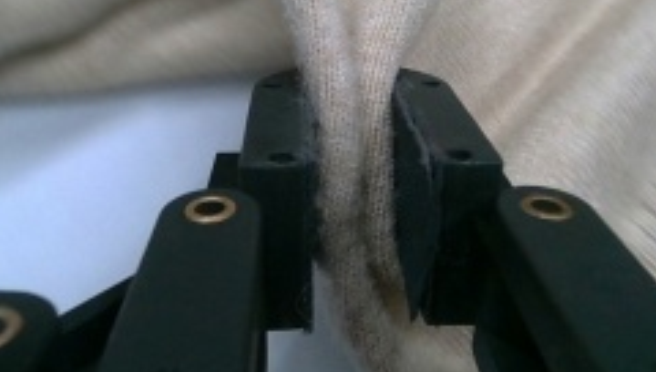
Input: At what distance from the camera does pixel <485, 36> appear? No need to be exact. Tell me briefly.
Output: Roughly 0.15 m.
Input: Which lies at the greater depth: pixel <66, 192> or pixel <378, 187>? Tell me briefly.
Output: I think pixel <66, 192>.
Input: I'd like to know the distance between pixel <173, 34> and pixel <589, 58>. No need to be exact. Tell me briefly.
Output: Looks like 0.10 m.
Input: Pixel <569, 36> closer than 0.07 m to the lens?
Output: no
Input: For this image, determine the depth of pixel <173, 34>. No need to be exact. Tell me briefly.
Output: Depth: 0.14 m.
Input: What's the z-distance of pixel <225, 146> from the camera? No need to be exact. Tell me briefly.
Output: It's roughly 0.13 m from the lens.
